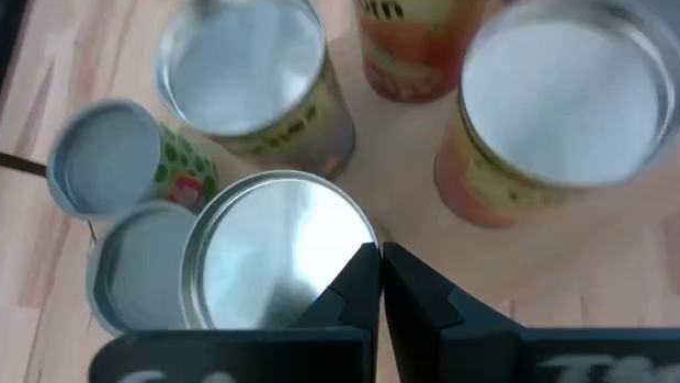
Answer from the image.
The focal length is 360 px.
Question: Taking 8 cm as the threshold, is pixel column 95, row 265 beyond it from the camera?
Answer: Yes.

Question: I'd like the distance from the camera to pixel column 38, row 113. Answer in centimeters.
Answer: 32 cm.

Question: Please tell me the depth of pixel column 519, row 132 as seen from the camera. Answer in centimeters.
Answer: 11 cm.

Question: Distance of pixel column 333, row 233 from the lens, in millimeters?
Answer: 119 mm.

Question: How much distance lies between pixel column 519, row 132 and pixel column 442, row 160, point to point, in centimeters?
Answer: 8 cm.

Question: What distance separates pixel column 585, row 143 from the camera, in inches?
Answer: 4 in.

